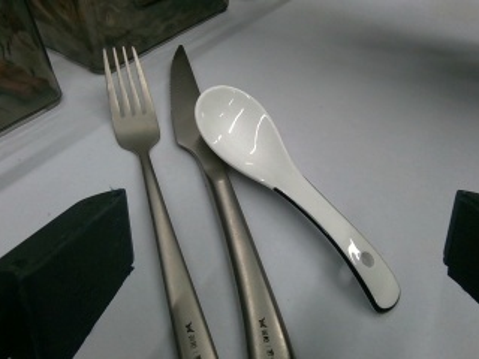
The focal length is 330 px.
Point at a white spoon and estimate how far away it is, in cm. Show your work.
Position in the image: (240, 133)
Endpoints: (202, 93), (398, 289)
Size in the image = √((398 − 202)² + (289 − 93)²) = 277 px
Real size ≈ 13.2 cm
Depth = focal length × real size ÷ size in the image = 330 × 13.2 ÷ 277 = 15.7 cm
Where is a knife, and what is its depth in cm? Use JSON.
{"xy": [267, 334], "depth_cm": 11.7}
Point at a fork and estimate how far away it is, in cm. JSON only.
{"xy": [133, 118], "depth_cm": 18.2}
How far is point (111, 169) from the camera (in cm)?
16.2
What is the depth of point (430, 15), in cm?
35.3
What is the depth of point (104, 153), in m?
0.17
